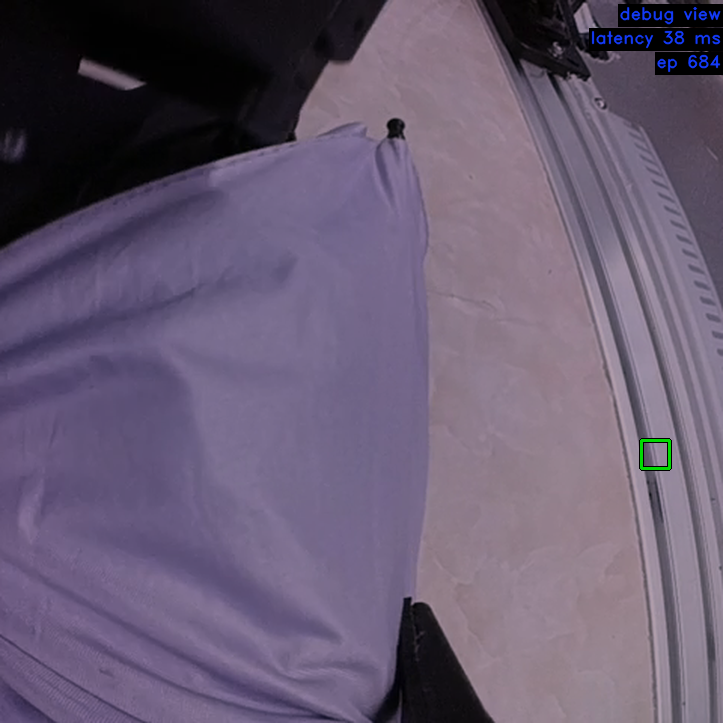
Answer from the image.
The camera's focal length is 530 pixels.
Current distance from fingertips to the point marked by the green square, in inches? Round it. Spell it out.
Seven inches.
